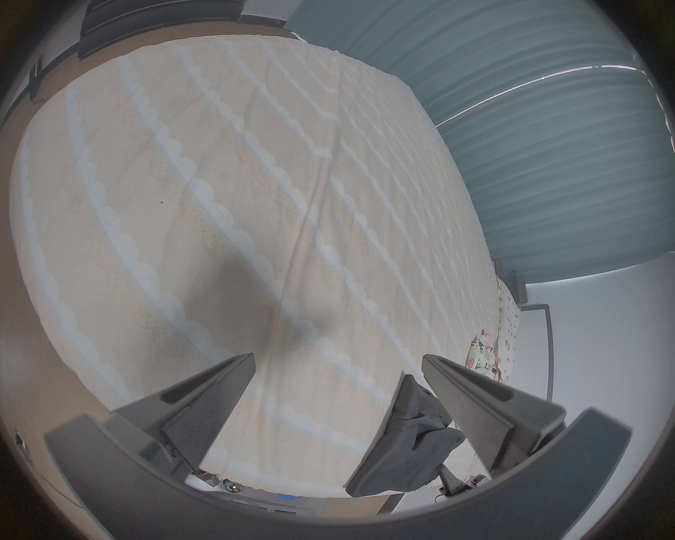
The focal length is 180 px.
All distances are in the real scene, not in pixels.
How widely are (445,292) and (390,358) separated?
25.0 centimetres

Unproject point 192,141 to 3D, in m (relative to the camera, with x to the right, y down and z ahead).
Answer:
(-0.131, -0.118, 0.118)

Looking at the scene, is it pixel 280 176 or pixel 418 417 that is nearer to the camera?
pixel 280 176

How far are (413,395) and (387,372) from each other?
0.206 feet

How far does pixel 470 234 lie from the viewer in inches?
27.49

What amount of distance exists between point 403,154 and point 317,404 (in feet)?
1.617

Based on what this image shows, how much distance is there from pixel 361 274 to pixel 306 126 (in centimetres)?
21.0

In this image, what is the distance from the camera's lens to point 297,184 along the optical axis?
0.184 m

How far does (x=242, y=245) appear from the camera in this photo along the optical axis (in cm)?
14.1

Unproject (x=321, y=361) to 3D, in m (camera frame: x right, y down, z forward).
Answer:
(-0.015, 0.092, 0.171)

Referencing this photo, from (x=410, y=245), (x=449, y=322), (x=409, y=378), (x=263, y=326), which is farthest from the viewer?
(x=449, y=322)

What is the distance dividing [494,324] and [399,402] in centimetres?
113.0

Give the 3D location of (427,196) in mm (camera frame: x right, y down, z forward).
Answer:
(226, -183, 408)

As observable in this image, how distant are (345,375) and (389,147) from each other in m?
0.420

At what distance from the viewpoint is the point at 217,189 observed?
0.432 ft

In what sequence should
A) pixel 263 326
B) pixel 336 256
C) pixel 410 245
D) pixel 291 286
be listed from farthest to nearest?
pixel 410 245 → pixel 336 256 → pixel 291 286 → pixel 263 326

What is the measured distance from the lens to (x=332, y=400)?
0.170m

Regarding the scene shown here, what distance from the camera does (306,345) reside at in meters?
0.164

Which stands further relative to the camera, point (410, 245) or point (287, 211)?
point (410, 245)

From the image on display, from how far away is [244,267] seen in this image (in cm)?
14.0

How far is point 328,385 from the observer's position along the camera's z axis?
0.171 meters

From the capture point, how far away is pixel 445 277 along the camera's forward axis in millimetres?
405

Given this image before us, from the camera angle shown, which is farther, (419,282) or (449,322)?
(449,322)
